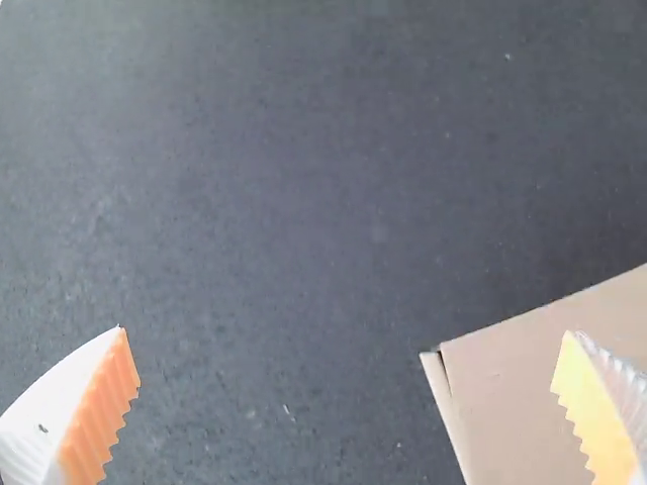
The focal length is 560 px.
Of the point at [35, 156] and the lid at pixel [505, 404], the one in front from the camera's view is the lid at pixel [505, 404].
Of the point at [513, 424] and the point at [106, 290], the one in front from the camera's view is the point at [513, 424].
Of the point at [197, 56] and the point at [482, 254], the one in front from the camera's view is the point at [482, 254].
In camera coordinates, the point at [533, 98] has a depth of 11.6 inches.
The estimated depth of the point at [290, 161] from the camera is 12.6 inches.
